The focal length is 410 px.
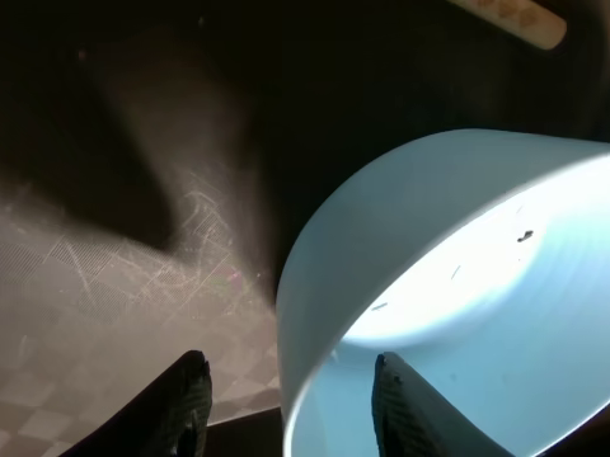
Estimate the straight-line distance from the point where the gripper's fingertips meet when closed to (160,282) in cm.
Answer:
4.3

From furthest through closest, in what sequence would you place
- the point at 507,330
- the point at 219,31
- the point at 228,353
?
the point at 507,330 > the point at 228,353 > the point at 219,31

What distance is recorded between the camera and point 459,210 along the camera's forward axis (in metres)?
0.073

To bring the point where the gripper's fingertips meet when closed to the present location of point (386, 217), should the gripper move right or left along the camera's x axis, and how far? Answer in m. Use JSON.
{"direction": "right", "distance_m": 0.022}

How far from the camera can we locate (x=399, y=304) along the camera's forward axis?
0.145 m

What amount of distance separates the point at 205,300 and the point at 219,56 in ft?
0.222

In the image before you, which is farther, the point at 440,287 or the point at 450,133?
the point at 440,287

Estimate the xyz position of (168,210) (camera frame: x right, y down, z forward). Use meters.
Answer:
(-0.034, -0.005, 0.101)

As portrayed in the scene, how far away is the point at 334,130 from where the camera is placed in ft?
0.347

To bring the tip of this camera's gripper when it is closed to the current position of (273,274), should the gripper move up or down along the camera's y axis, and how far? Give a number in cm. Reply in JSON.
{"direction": "up", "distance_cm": 2.0}

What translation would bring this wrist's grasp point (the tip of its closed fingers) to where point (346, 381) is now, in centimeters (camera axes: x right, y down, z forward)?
(2.0, 1.9, 4.8)

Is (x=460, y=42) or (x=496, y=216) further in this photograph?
(x=496, y=216)

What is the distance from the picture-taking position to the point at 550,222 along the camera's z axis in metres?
0.144

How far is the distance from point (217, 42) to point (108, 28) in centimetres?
2.1

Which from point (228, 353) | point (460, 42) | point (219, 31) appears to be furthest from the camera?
point (228, 353)

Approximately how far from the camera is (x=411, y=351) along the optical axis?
15.9 centimetres

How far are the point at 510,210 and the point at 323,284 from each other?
0.271 ft

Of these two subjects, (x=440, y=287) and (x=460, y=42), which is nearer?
(x=460, y=42)

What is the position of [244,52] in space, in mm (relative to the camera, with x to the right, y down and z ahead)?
(-13, -38, 88)

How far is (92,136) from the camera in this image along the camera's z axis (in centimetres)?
8.6

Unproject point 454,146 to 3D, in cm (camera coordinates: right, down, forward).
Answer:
(3.5, -1.9, 9.8)

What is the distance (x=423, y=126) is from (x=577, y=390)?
0.339 ft

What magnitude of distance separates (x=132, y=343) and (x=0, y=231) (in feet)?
0.158

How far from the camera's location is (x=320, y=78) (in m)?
0.097

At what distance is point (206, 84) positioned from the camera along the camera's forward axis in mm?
89

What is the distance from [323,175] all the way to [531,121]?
0.221 feet

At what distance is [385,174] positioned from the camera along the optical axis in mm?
102
